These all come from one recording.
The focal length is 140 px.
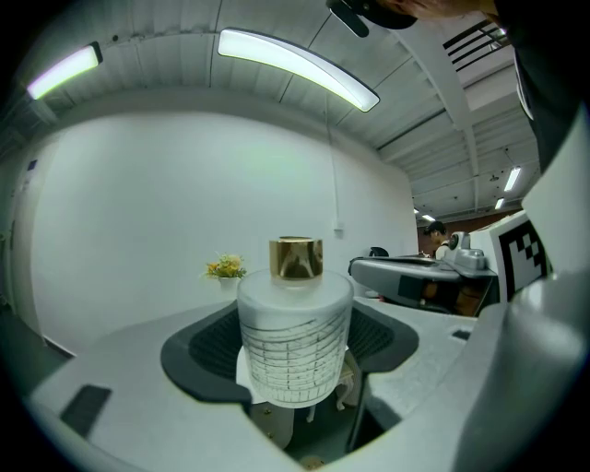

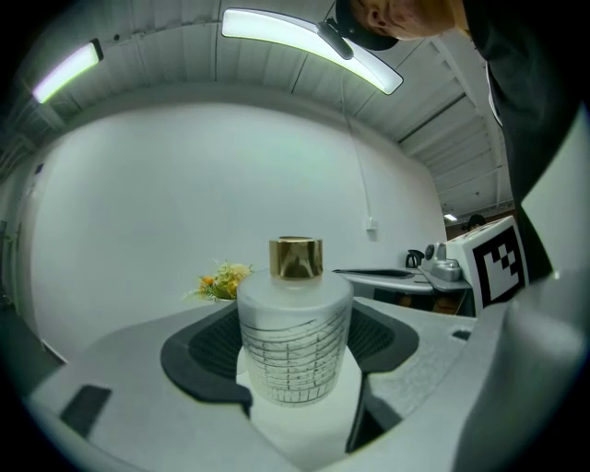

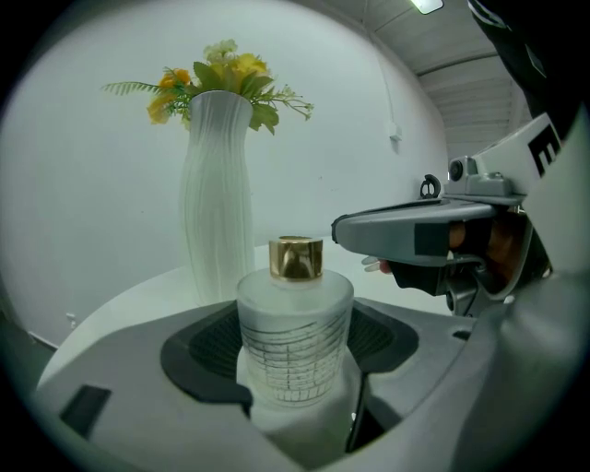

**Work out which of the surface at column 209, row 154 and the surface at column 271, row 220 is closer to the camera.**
surface at column 209, row 154

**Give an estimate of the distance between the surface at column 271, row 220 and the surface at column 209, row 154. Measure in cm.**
31.8

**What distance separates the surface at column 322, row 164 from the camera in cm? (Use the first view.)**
118.2

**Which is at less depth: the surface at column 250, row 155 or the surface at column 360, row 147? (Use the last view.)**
surface at column 250, row 155

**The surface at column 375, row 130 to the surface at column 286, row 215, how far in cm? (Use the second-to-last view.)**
154.4

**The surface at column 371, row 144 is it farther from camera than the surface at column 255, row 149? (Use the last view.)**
Yes

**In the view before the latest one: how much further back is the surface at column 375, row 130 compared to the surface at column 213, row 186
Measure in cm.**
60.3

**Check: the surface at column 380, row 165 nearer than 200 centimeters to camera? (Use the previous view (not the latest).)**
Yes

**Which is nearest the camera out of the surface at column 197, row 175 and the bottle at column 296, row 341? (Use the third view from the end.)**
bottle at column 296, row 341

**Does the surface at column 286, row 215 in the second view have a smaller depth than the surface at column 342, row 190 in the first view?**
Yes

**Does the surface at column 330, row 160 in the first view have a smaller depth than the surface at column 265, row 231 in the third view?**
No

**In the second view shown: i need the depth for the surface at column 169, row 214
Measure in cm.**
54.2

